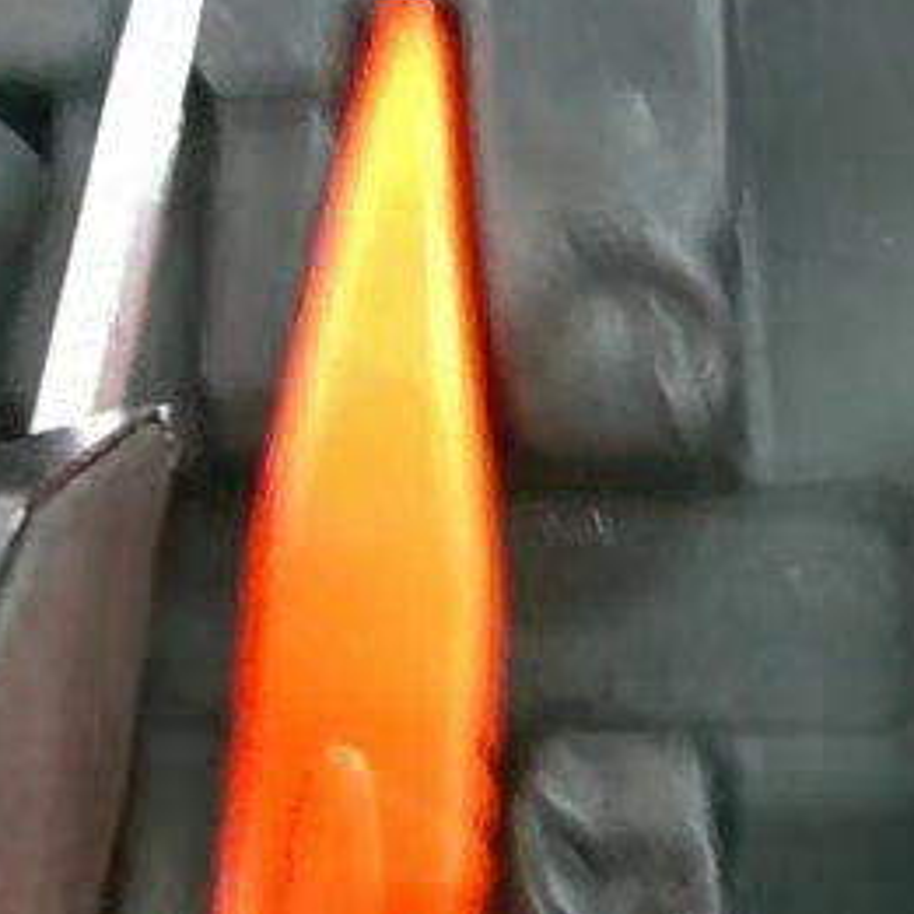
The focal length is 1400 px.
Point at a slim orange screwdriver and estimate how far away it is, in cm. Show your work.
Location: (365, 586)
Edges: (256, 496), (501, 508)
Apparent size = √((501 − 256)² + (508 − 496)²) = 245 px
True size ≈ 1.7 cm
Depth = focal length × true size / apparent size = 1400 × 1.7 / 245 = 9.7 cm
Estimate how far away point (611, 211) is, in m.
0.100
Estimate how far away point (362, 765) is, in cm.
8.9
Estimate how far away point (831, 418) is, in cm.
11.4
